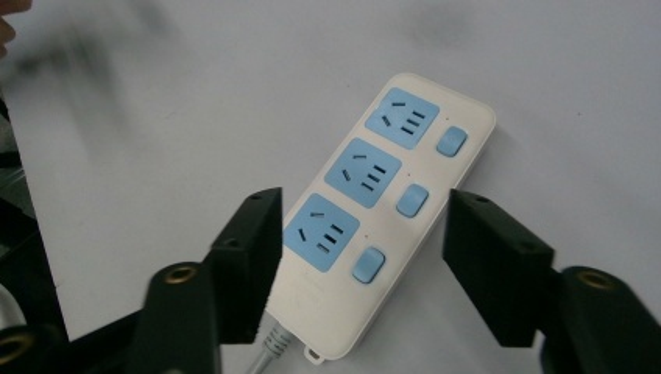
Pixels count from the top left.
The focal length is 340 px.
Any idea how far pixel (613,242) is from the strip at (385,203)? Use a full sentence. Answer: The estimated distance from the strip at (385,203) to pixel (613,242) is 4.9 inches.
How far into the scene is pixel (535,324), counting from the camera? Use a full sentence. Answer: Relative to the camera, pixel (535,324) sits at a depth of 2.9 inches.
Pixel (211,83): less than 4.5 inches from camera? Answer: no
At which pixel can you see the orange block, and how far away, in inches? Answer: I can't answer that: there isn't an orange block in the photo.
